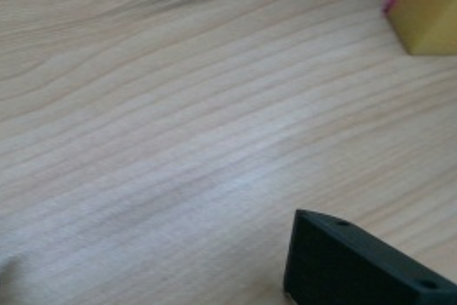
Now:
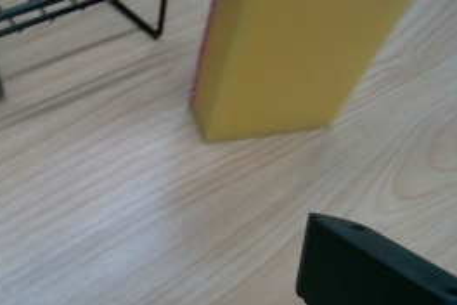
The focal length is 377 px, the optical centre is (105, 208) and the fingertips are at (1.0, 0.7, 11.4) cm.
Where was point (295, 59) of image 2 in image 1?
out of view
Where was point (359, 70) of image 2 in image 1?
out of view
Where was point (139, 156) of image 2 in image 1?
[326, 61]
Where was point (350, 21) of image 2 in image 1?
out of view
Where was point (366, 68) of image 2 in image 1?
out of view
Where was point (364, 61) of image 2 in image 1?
out of view
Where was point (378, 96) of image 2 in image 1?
out of view
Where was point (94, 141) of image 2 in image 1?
[267, 38]
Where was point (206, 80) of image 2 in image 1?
out of view
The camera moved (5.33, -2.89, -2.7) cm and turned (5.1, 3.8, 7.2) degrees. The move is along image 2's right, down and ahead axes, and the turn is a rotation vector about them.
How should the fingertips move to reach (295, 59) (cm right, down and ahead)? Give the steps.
Match in image 1: out of view, so can't triangulate
Estimated depth ≈ 15.3 cm
Right of the camera = (x - centre x) × depth / focal length = (295 - 105) × 15.3 / 377 = 7.7 cm
Down from the camera = (y - centre y) × depth / focal length = (59 - 208) × 15.3 / 377 = -6.0 cm
From the fingertips = (right, down, depth) - fingertips = (7.7, -6.0, 15.3) - (1.0, 0.7, 11.4) = (6.7, -6.7, 3.9) cm
Would closing now pinch that exact spot? no
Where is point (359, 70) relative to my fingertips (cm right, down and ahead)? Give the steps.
Match in image 1: out of view, so can't triangulate
Estimated depth ≈ 16.4 cm
Right of the camera = (x - centre x) × depth / focal length = (359 - 105) × 16.4 / 377 = 11.0 cm
Down from the camera = (y - centre y) × depth / focal length = (70 - 208) × 16.4 / 377 = -6.0 cm
From the fingertips = (right, down, depth) - fingertips = (11.0, -6.0, 16.4) - (1.0, 0.7, 11.4) = (10.0, -6.7, 5.0) cm
Would closing now pinch that exact spot? no
